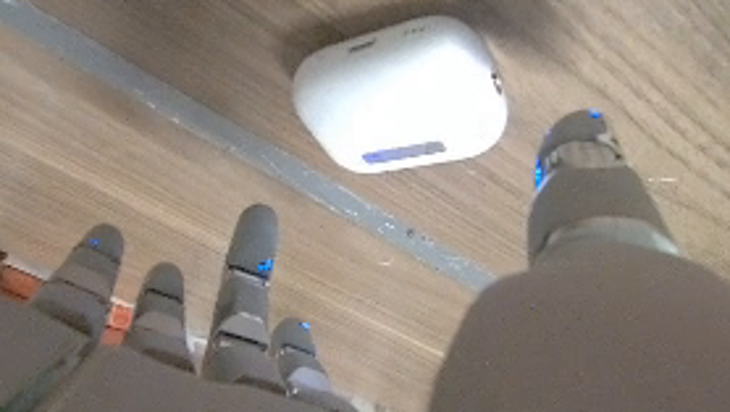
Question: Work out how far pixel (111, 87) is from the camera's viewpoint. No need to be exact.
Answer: around 22 centimeters

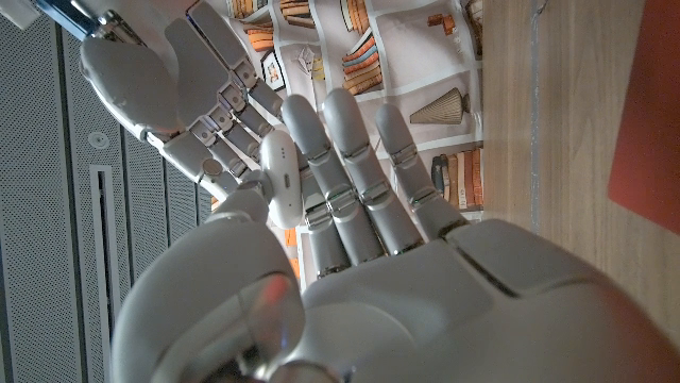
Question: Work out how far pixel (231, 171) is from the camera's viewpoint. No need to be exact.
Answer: around 24 centimeters

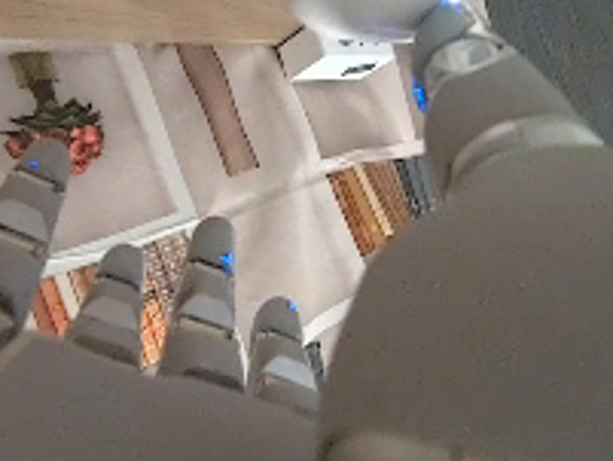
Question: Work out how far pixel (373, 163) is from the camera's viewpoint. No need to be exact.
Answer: around 91 centimeters

